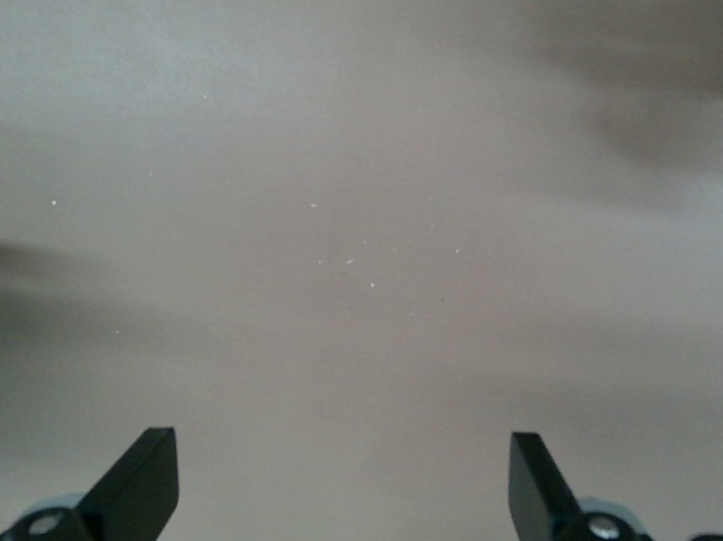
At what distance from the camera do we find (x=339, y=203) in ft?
1.855

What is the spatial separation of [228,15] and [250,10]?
0.071ft

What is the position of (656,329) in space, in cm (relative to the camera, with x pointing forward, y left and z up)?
(56.9, -30.1, -6.0)

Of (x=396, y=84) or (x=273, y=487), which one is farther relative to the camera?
(x=273, y=487)

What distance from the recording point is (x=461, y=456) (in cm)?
61.1

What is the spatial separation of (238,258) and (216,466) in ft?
0.762

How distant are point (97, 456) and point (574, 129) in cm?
60.8

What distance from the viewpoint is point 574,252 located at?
55.9 cm

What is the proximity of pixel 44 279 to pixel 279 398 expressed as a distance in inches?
10.76

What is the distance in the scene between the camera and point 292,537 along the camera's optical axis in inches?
25.32

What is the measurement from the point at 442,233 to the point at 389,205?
0.060m

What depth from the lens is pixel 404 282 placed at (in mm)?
577

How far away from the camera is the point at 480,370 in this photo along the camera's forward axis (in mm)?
590

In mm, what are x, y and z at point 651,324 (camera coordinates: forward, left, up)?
(568, -297, -55)

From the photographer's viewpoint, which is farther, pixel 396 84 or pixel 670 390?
pixel 670 390

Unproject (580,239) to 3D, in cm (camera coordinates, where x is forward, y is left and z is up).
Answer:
(55.6, -21.8, 3.1)

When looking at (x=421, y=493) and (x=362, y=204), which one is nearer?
(x=362, y=204)

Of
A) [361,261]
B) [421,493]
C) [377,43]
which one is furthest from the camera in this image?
[421,493]

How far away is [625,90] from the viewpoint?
0.524 m

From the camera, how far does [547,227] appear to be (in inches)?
21.89

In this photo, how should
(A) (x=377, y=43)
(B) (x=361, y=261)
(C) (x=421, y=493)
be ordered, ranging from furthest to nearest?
(C) (x=421, y=493) > (B) (x=361, y=261) > (A) (x=377, y=43)

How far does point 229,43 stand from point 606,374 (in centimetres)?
50.4

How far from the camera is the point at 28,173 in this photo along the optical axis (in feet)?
1.904
